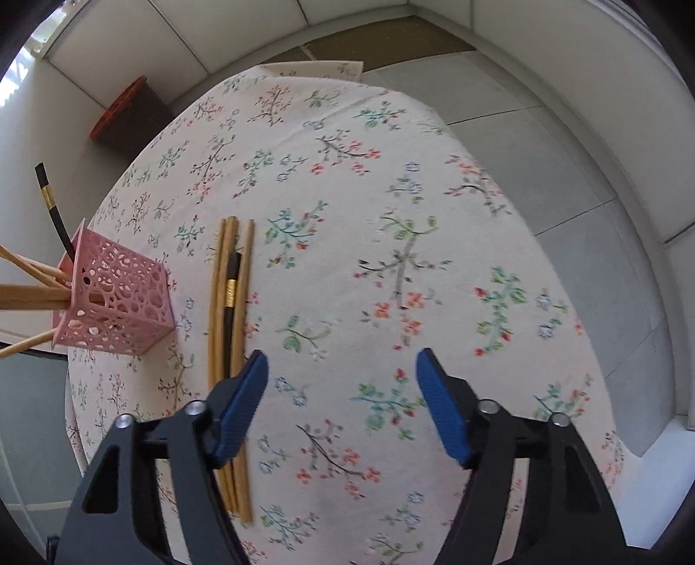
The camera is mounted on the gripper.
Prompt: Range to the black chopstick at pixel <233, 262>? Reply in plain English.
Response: Relative to the camera, the black chopstick at pixel <233, 262> sits at a depth of 18.3 centimetres.

